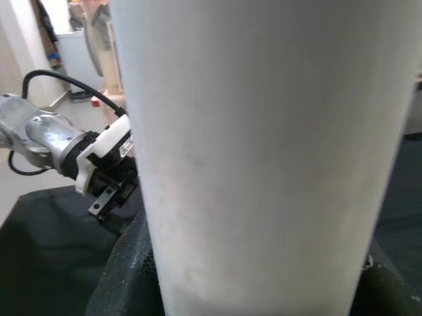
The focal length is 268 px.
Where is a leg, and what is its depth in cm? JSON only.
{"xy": [263, 151], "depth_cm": 4.1}
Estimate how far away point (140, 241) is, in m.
0.065
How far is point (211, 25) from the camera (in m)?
0.035
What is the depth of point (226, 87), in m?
0.038
